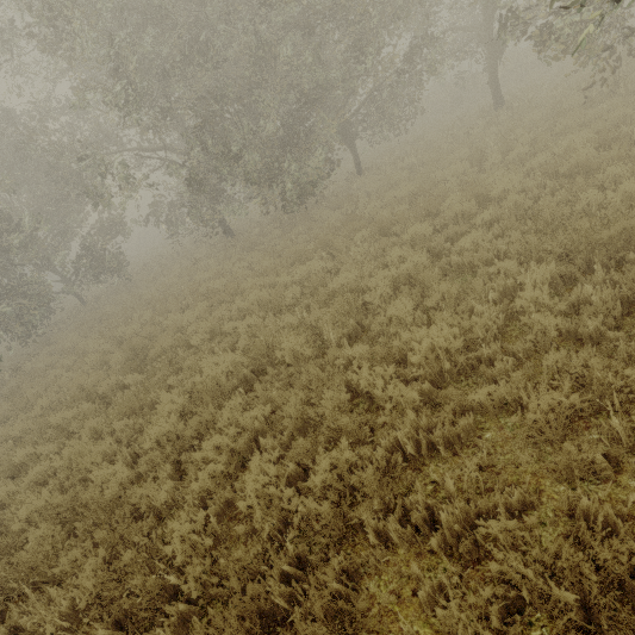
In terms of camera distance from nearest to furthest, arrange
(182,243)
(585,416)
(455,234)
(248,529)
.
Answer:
(585,416) < (248,529) < (455,234) < (182,243)

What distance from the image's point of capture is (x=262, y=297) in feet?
30.0

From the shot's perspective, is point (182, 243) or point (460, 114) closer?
point (460, 114)

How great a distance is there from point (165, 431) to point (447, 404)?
4151mm

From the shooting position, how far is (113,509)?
512cm

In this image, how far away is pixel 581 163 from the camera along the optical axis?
25.8ft

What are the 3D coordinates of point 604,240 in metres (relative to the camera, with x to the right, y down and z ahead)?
(3.74, -1.01, 5.27)

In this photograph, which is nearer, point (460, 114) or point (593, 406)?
point (593, 406)

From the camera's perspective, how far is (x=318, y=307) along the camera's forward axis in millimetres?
7799

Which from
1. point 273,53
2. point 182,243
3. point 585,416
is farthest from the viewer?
point 182,243

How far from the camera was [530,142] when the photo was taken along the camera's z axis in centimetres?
1081

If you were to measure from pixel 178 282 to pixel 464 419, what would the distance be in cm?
1392

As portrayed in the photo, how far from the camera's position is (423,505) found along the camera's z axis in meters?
3.41

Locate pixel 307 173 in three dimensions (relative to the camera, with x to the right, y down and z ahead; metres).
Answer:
(-0.39, -5.23, 13.96)

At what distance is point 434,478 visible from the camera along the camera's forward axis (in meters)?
3.67

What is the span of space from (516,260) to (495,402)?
3032 millimetres

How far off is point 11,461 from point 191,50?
41.5ft

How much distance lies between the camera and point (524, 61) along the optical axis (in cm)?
2189

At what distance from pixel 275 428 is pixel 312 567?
198 centimetres

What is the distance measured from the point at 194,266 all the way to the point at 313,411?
12604mm

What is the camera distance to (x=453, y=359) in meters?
4.84

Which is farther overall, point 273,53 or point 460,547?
point 273,53

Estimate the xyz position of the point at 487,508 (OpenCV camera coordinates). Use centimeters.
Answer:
(136, 154, 315)
